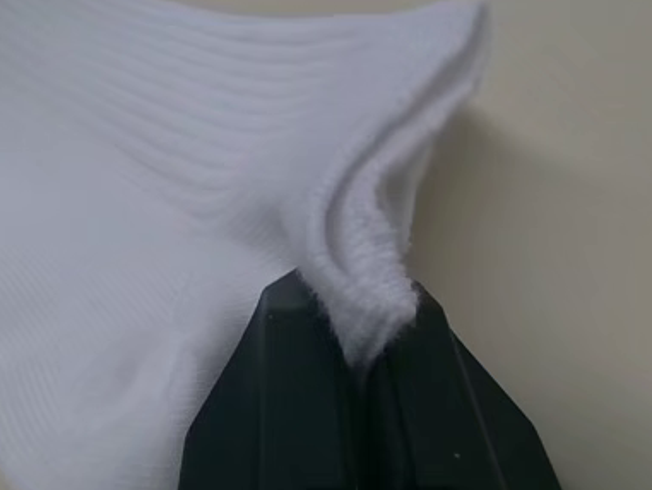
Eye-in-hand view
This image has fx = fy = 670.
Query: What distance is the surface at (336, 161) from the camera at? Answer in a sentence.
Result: The surface at (336, 161) sits 9.5 centimeters from the camera.
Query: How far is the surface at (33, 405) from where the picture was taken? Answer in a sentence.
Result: The distance between the lens and the surface at (33, 405) is 9.6 centimeters.
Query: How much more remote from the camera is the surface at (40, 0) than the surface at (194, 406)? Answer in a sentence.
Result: In this image, the surface at (40, 0) is behind the surface at (194, 406) by roughly 6.9 centimeters.
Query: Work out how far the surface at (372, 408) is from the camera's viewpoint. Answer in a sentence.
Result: From the viewpoint of this photo, the surface at (372, 408) is 6.8 centimeters away.
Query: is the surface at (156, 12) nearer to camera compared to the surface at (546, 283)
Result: nope
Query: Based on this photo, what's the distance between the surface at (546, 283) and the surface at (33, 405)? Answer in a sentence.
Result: distance from the surface at (546, 283) to the surface at (33, 405) is roughly 8.3 centimeters
